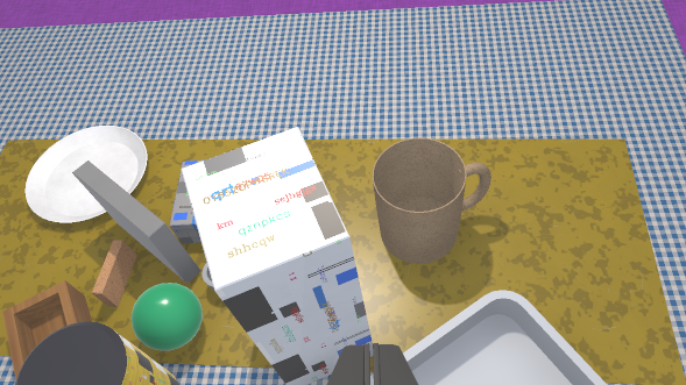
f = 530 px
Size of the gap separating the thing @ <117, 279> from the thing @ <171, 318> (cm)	3.9
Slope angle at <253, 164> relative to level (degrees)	0
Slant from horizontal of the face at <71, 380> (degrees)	0
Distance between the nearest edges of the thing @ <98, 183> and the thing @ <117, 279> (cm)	1.0
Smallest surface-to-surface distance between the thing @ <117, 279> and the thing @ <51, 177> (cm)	5.2
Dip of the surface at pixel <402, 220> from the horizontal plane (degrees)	90
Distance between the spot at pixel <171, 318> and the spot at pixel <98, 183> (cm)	13.8
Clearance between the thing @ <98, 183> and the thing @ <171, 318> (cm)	1.5
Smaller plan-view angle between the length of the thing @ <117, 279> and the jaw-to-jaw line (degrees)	83
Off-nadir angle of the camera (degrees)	36
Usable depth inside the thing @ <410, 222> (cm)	8.6
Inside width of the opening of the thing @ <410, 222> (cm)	7.5
